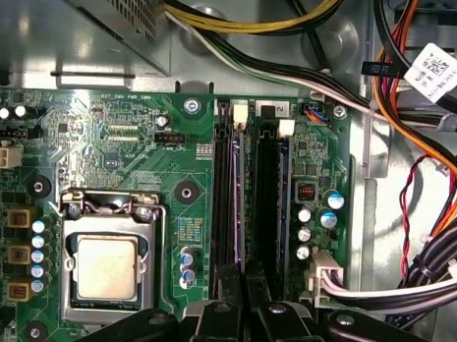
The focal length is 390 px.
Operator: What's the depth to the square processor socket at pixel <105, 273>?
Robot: Roughly 19.0 cm
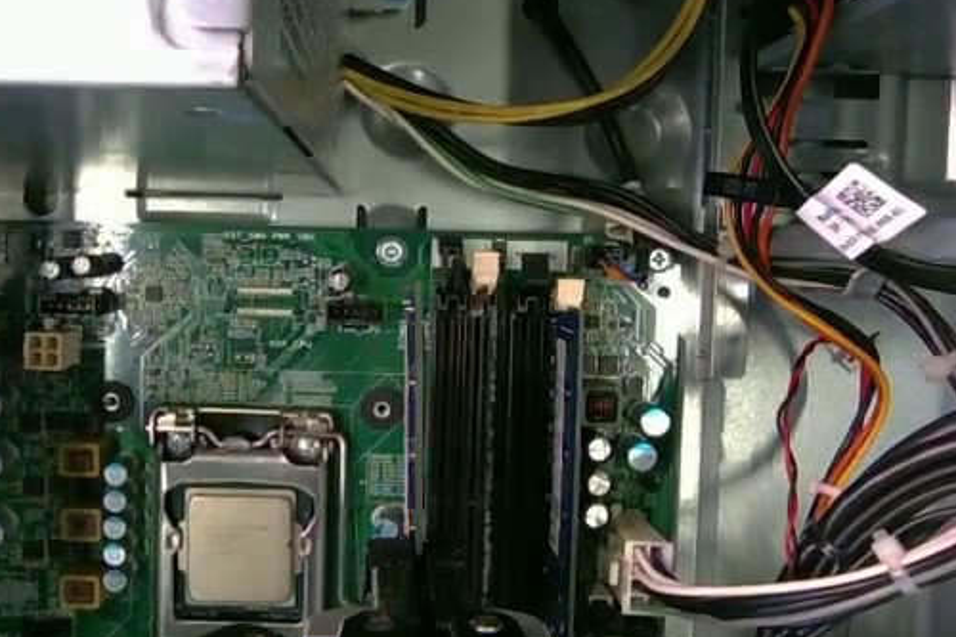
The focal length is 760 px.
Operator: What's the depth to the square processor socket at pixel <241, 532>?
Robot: Roughly 20.4 cm
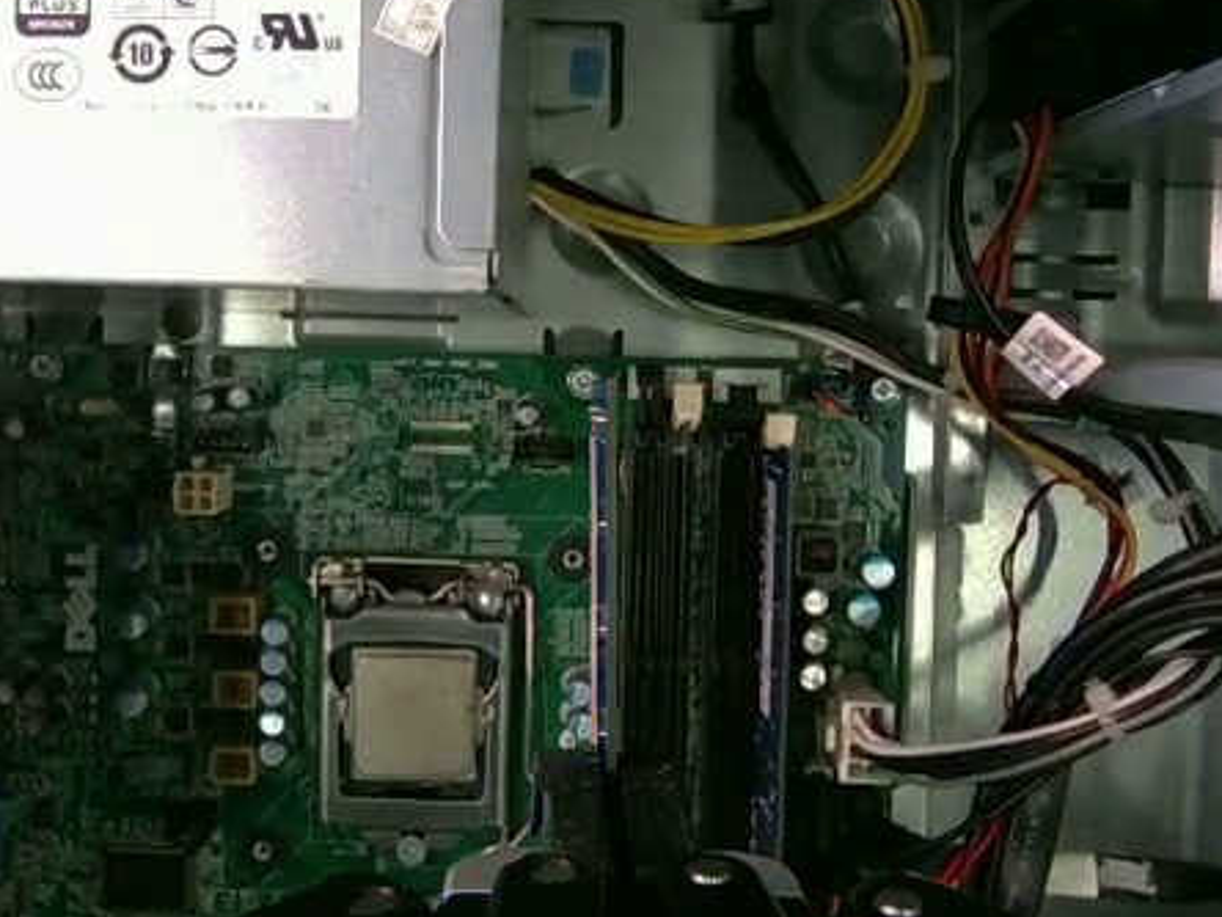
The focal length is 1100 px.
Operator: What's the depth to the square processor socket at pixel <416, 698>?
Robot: Roughly 26.1 cm
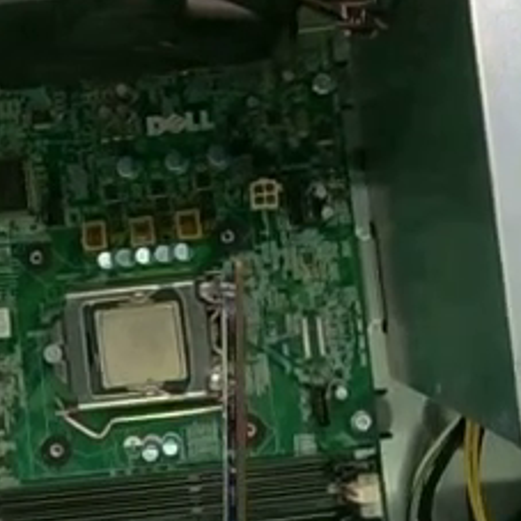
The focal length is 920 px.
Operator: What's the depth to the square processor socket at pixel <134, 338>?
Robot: Roughly 34.8 cm
